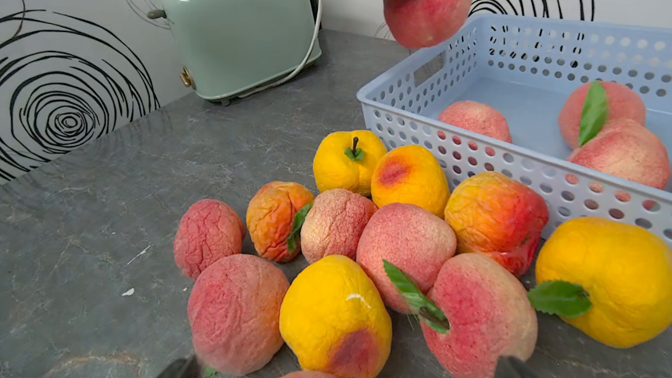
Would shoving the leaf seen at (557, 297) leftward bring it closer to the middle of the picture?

Yes.

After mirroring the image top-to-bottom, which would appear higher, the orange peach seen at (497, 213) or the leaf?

The leaf.

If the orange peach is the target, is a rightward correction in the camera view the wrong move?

No.

